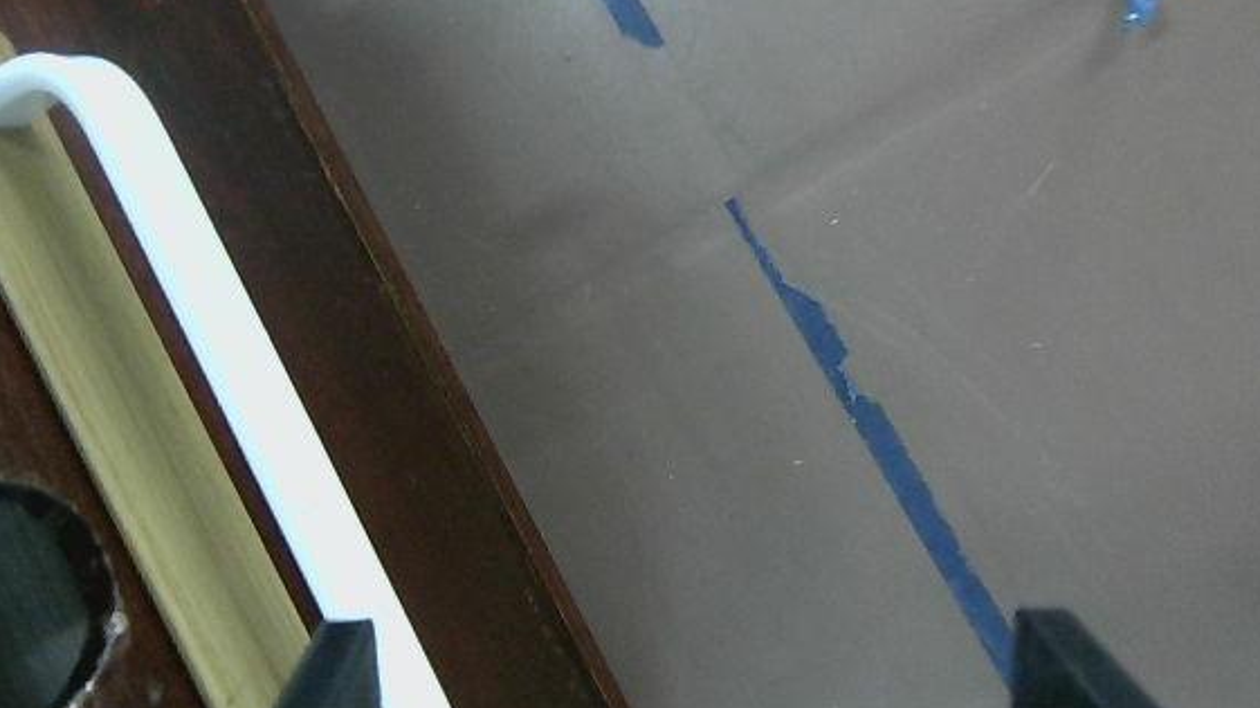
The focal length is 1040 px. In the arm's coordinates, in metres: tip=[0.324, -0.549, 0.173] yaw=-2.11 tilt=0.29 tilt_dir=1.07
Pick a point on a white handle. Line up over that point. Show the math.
White handle: pixel (333, 554)
Where the gripper would land: (808, 392)
Error right in the image ≈ -0.068 m
Error up in the image ≈ 0.005 m, after correcting for the viewing angle (in raw pixels, the point is below the landing spot)
Image right, in the arm's axes = (cos(yaw), sin(yaw)) = (cos(-2.11), sin(-2.11)) = (-0.513, -0.858)
Image up, in the arm's axes = (-sin(yaw), cos(yaw)) = (0.858, -0.513)
Move = error right × image right + error up × image up = -0.068 × (-0.513, -0.858) + 0.005 × (0.858, -0.513) = (0.039, 0.056) m
Target = tip + move = (0.324, -0.549) + (0.039, 0.056) = (0.363, -0.493) m
Length of the move = √(0.039² + 0.056²) = 0.068 m
Lined up already (within 0.02 m)? 0.068 ≥ 0.02, so no
